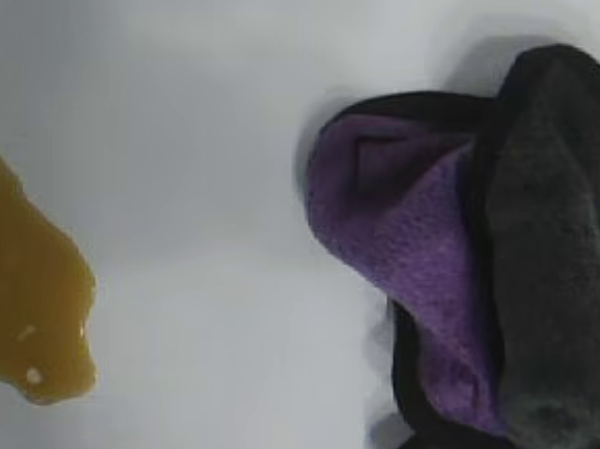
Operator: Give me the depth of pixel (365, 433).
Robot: approximately 292 mm
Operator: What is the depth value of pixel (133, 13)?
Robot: approximately 298 mm
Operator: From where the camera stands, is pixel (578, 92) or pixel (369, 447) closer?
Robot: pixel (578, 92)
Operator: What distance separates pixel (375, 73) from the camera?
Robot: approximately 285 mm
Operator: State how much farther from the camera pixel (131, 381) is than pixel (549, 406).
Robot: approximately 85 mm
